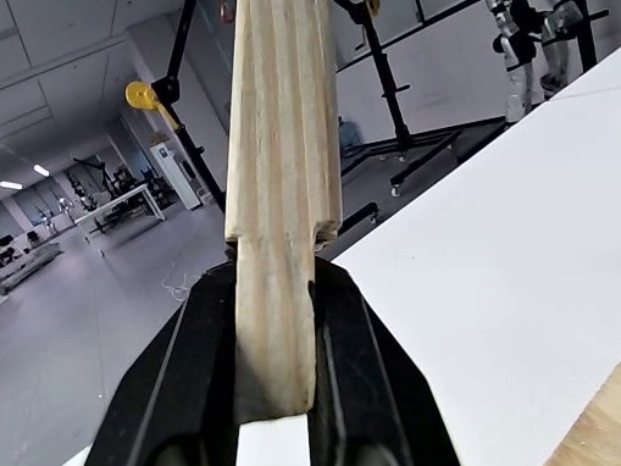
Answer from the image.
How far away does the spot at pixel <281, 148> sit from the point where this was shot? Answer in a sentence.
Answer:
From the lens, the spot at pixel <281, 148> is about 8.6 cm away.
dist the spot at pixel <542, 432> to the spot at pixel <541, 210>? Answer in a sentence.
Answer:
As the crow flies, the spot at pixel <542, 432> to the spot at pixel <541, 210> is 30.4 cm.
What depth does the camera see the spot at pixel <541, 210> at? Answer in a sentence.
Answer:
The spot at pixel <541, 210> is at a depth of 47.6 cm.
